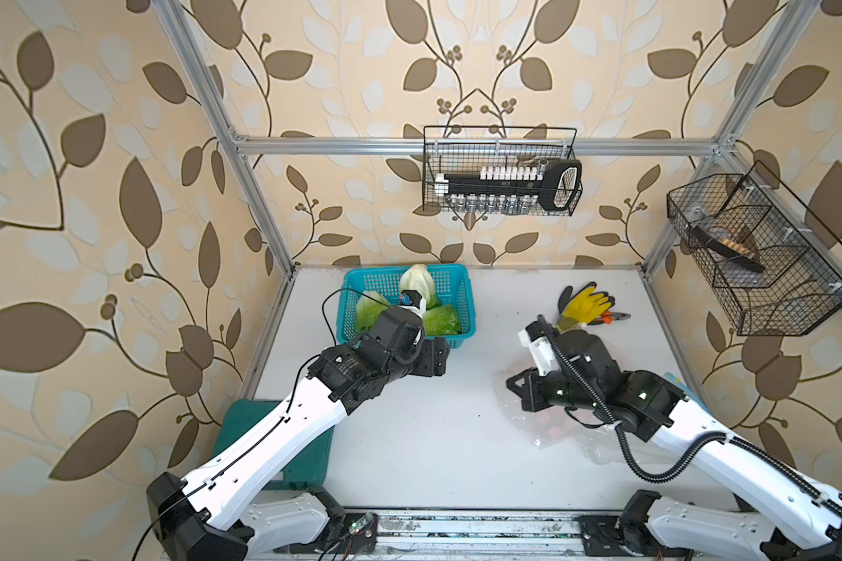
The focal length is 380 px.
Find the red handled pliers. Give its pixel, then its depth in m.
(607, 317), 1.078 m
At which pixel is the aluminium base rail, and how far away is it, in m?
(477, 551), 0.747 m
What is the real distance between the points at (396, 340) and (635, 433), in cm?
34.5
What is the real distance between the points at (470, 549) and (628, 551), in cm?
30.0
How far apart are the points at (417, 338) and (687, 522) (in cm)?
50.3
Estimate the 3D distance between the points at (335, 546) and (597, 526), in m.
0.516
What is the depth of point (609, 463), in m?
0.839
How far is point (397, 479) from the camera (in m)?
1.148
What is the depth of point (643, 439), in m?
0.510
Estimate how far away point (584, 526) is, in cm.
75.6
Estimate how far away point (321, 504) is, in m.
0.654
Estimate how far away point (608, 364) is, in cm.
53.8
